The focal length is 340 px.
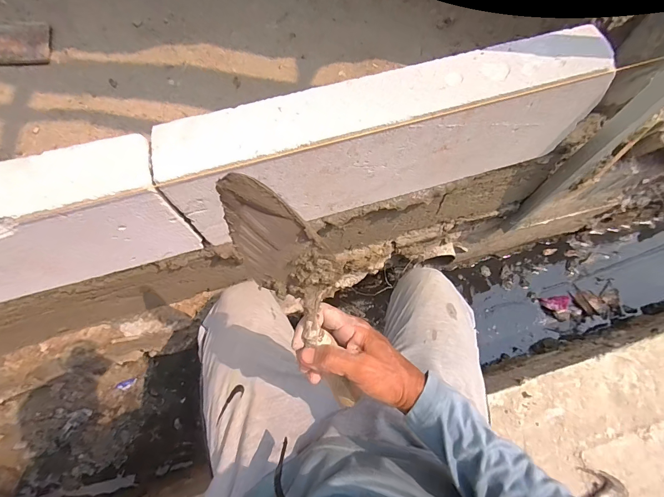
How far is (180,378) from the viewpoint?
1.111 meters

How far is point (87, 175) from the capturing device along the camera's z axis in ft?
1.197

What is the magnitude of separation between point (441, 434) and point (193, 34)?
87.3 centimetres

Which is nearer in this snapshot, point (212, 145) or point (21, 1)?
point (212, 145)

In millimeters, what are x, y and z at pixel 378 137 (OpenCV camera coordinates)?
(56, -133, 412)

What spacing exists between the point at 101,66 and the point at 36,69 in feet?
0.422

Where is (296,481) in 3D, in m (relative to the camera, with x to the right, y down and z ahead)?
(-0.042, 0.272, 0.402)

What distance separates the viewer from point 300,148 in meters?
0.385

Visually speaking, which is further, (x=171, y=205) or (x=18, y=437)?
(x=18, y=437)

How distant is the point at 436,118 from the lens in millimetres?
409

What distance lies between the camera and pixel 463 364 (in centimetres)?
54.4

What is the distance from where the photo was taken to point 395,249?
79.1 cm

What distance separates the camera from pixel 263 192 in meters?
0.250

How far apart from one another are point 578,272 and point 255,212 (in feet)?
4.684

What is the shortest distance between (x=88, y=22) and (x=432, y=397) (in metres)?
0.979

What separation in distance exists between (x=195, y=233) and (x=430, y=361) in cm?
40.4

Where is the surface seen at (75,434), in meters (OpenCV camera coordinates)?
(-0.799, 0.581, 1.072)

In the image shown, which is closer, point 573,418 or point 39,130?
point 39,130

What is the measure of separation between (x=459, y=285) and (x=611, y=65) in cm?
90.0

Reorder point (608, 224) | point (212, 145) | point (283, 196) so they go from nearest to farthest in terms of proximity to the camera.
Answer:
point (212, 145)
point (283, 196)
point (608, 224)

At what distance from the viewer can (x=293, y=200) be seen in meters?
0.491

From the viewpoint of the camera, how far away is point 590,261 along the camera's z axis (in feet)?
4.324

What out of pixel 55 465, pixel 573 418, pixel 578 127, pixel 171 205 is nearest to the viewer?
pixel 171 205
